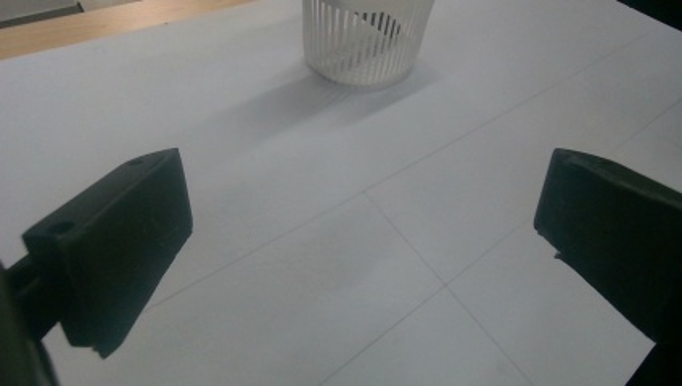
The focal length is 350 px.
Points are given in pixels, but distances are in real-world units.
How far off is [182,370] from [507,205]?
0.259 metres

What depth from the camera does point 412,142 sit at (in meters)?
0.315

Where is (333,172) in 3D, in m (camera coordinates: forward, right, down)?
(0.286, -0.006, -0.017)

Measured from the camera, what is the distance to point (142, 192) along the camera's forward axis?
6.9 centimetres

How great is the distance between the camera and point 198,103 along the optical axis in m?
0.317

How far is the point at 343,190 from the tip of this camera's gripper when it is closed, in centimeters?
17.0

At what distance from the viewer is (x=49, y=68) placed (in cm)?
32.5

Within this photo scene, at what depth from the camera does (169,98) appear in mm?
317

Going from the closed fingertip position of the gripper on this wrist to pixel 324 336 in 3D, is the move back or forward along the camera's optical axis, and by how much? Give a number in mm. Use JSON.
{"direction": "forward", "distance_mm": 104}

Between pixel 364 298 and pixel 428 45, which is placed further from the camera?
pixel 428 45

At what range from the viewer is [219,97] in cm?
32.5

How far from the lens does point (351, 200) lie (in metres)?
0.273

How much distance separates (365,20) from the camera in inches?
11.26

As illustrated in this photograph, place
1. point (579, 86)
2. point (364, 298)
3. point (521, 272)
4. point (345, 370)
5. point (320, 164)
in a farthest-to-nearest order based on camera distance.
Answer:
point (579, 86) > point (320, 164) > point (521, 272) > point (364, 298) > point (345, 370)

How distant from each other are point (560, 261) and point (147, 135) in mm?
342

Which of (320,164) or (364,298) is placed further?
(320,164)

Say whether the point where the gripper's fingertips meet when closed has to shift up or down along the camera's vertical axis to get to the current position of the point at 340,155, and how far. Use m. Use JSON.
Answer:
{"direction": "up", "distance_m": 0.028}

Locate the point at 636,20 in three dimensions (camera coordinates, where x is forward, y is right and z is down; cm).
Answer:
(49.4, 42.0, -24.7)

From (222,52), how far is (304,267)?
25.6cm

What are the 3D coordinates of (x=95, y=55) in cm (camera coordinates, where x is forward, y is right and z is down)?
(34.2, -24.2, -13.6)

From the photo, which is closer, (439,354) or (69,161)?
(439,354)

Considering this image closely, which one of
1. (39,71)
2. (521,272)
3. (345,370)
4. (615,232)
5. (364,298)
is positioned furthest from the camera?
(39,71)

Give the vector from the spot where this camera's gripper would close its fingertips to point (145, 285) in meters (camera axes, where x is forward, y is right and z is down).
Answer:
(-0.037, -0.044, 0.023)

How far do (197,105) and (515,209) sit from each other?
290 millimetres

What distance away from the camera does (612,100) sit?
381 mm

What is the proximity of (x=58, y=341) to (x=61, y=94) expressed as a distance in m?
0.223

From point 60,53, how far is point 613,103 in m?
0.575
